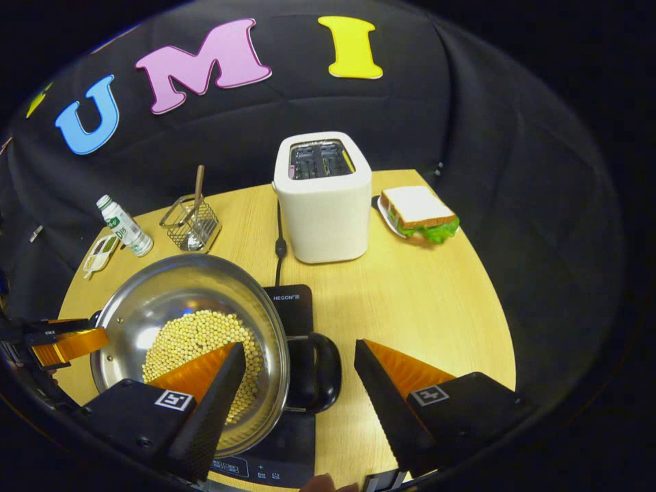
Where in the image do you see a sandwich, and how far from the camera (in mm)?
(420, 216), 327 mm

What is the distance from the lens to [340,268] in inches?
13.69

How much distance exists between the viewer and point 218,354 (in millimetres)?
110

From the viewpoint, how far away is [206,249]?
1.305 feet

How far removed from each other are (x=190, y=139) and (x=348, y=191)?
0.579 metres

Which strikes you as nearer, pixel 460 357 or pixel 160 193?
pixel 460 357

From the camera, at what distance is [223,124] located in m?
0.484

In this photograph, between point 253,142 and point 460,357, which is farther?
point 253,142

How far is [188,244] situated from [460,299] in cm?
51.0

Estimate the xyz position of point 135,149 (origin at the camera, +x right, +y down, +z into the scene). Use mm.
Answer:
(-608, -375, 437)

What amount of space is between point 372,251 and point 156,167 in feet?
2.385

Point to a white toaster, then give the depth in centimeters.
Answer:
[324,198], 24.1 centimeters

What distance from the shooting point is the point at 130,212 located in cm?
60.3

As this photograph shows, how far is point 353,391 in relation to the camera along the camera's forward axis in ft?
0.690

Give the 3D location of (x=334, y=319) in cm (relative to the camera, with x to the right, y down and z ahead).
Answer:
(1.1, 11.5, 28.7)

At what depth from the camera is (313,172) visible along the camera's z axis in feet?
0.853

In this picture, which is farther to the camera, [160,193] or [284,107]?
[160,193]

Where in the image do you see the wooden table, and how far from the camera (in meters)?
(439, 301), 0.286 meters

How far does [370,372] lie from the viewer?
0.108 meters

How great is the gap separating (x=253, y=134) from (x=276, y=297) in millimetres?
536

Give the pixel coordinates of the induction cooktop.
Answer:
[285,437]
